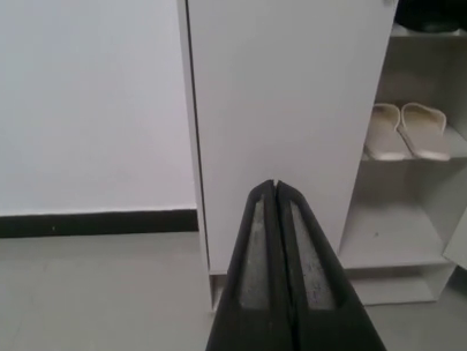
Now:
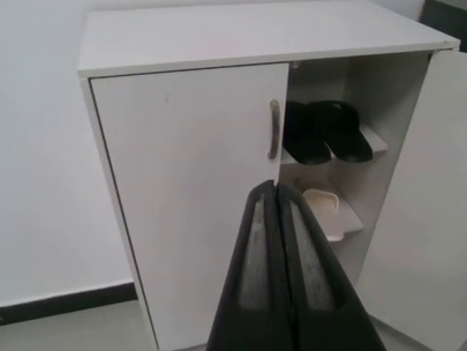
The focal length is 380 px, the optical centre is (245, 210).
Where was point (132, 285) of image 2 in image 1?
[194, 212]
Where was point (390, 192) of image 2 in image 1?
out of view
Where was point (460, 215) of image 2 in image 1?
out of view
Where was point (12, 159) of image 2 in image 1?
[81, 31]
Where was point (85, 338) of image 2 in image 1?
[136, 260]
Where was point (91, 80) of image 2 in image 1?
out of view
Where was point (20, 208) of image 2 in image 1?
[84, 95]
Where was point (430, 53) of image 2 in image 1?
out of view
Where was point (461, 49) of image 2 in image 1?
out of view
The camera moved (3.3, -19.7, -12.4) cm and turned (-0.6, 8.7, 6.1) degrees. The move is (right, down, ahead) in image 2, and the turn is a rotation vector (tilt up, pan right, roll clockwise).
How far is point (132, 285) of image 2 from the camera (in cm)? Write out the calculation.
Same point in image 1: (194, 212)
Lens distortion: small
Without the rotation = (194, 212) rotated by (0.6, -8.7, -6.1) degrees = (134, 217)
Disparity in y = 217 − 285 = -68 px
Pixels from centre = 217 − 210 = 7 px
Depth = (focal length × move down − pixels from centre × move ahead) / disparity = (380 × (-19.7) − 7 × (-12.4)) / (-68) = (-7486 − (-86.8)) / (-68) = -7399.2 / (-68) = 108.8 cm
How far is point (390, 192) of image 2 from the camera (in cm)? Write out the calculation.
Same point in image 1: out of view, so can't triangulate
Depth by eye ≈ 71.5 cm
